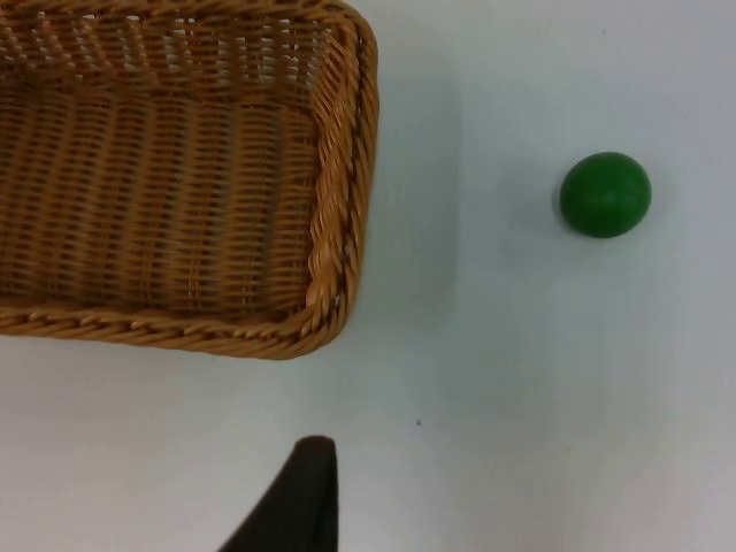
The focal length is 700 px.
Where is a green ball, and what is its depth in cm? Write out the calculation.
Pixel: (606, 193)
Endpoints: (604, 152), (604, 238)
Size in the image = 238 - 152 = 86 px
Actual size ~ 4.3 cm
Depth = focal length * actual size / size in the image = 700 * 4.3 / 86 = 35.0 cm
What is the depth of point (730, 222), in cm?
37.6
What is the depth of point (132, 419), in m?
0.358
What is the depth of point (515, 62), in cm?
41.3
